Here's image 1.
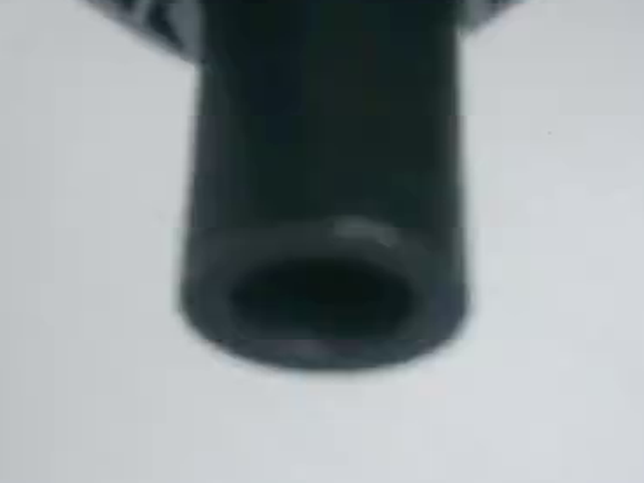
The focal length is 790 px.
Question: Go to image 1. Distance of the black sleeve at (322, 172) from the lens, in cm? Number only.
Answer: 8.5

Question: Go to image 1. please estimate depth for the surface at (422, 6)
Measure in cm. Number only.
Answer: 9.7

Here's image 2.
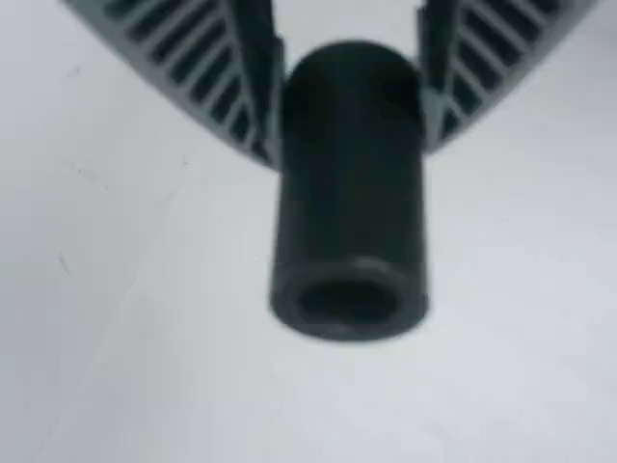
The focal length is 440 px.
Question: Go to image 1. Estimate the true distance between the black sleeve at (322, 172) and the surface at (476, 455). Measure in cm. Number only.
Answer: 25.7

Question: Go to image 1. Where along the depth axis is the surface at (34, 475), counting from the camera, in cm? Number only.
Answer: 28.8

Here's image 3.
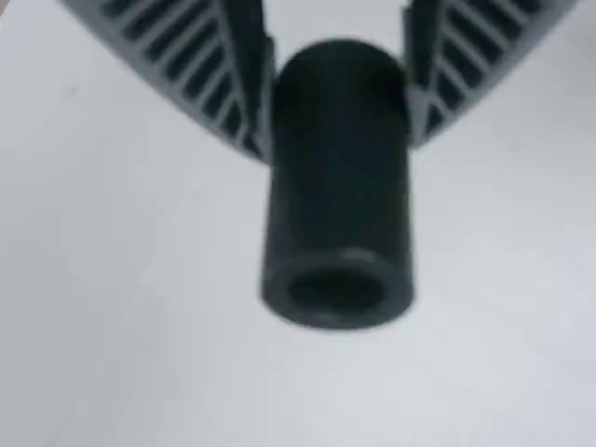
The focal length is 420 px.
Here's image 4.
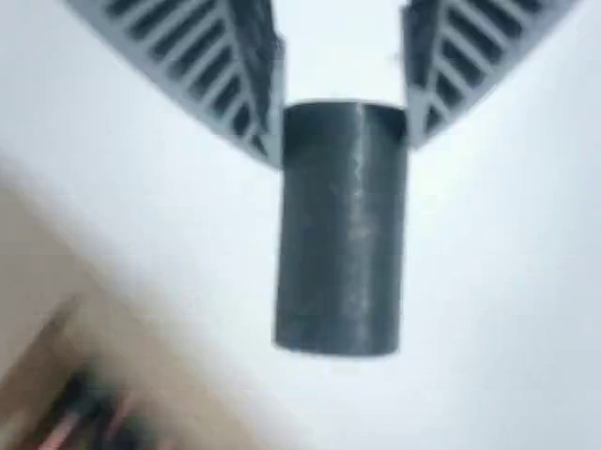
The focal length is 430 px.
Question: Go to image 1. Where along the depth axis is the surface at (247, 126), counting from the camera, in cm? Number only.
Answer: 8.9

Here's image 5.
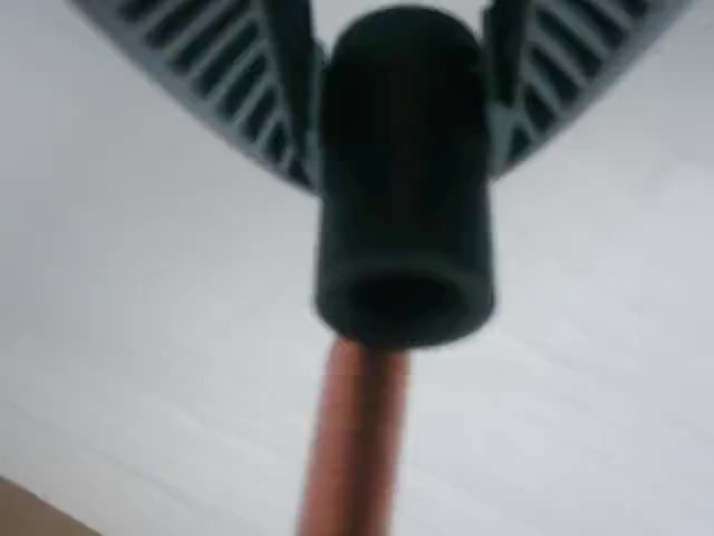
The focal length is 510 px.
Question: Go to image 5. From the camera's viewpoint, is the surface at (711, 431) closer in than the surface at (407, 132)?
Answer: no

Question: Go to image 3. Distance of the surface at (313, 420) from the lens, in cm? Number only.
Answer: 29.6

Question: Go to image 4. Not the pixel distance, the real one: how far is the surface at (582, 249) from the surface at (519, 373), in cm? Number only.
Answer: 10.8

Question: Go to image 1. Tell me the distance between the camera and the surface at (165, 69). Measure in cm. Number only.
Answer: 28.3

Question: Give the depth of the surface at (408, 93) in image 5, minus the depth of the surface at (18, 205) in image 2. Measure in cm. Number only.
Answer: -19.5

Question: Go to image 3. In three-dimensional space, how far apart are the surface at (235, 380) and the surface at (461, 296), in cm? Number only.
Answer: 17.2

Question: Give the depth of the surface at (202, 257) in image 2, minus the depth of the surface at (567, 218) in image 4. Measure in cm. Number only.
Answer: -4.8

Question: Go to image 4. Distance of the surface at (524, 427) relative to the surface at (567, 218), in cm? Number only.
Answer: 16.1

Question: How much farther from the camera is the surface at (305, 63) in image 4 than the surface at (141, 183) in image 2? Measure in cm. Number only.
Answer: 7.4

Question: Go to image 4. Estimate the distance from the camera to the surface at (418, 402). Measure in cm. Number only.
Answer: 30.8

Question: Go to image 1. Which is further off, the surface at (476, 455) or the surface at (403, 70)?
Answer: surface at (476, 455)

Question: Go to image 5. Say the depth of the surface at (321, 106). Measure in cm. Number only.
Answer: 9.0

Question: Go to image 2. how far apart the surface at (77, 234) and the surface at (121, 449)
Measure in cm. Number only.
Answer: 14.1

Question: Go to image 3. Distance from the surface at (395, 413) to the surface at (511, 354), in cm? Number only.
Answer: 9.6

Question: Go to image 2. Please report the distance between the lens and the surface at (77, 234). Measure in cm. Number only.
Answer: 28.0

